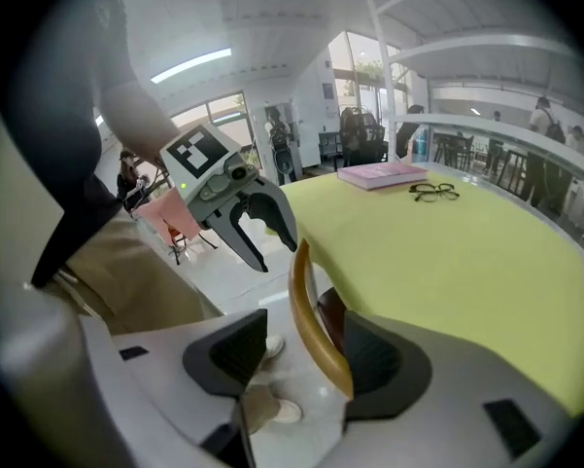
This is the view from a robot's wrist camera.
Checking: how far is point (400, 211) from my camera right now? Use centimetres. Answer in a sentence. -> Point (400, 211) appears at a camera distance of 22.8cm.
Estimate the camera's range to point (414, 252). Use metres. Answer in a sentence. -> Point (414, 252) lies at roughly 0.151m from the camera.
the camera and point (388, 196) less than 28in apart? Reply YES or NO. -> YES.
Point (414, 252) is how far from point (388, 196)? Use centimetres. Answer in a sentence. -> The Euclidean distance from point (388, 196) to point (414, 252) measures 18.1cm.
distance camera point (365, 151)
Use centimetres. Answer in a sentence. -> Looking through the camera, point (365, 151) is about 142.7cm away.
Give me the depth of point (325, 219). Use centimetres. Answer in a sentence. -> Point (325, 219) sits 25.9cm from the camera.
